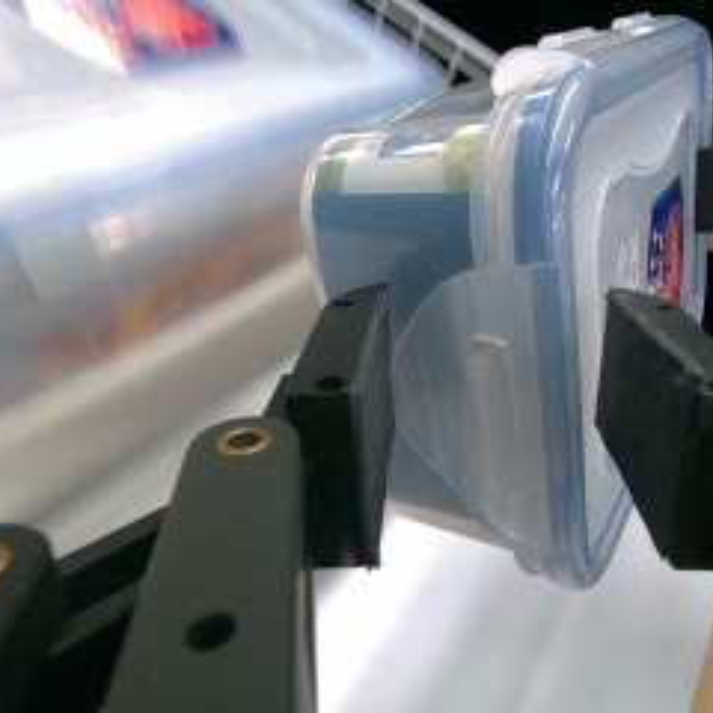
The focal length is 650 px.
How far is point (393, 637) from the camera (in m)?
0.368
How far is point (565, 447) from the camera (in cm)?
12.0
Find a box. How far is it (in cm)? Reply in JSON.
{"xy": [500, 200], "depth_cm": 10.4}
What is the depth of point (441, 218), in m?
0.114
